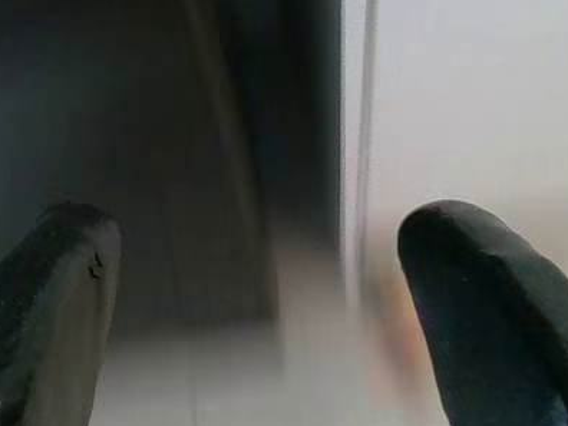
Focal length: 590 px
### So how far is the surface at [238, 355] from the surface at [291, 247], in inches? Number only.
6.5

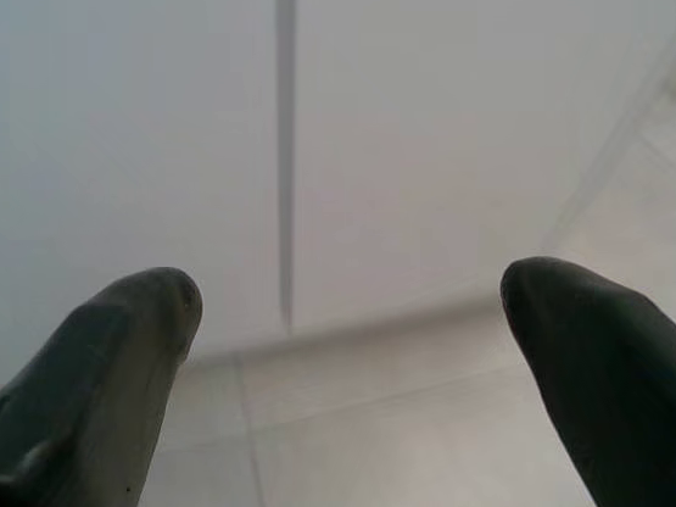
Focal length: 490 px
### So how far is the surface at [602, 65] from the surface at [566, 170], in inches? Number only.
5.2

